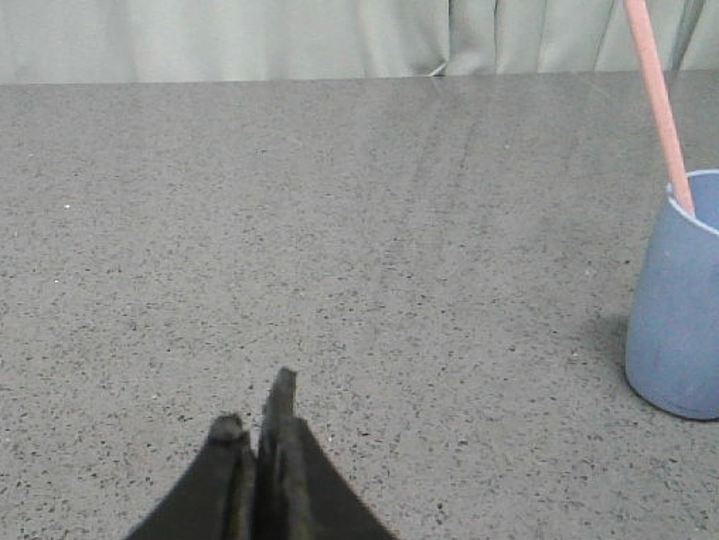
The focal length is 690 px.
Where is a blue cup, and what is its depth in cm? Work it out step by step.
Location: (673, 329)
Edges: (672, 192), (672, 411)
Apparent size = 411 - 192 = 219 px
True size ≈ 11.0 cm
Depth = focal length * true size / apparent size = 690 * 11.0 / 219 = 34.7 cm
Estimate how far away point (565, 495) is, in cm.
31.1
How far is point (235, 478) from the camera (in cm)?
9.6
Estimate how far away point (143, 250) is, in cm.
47.7
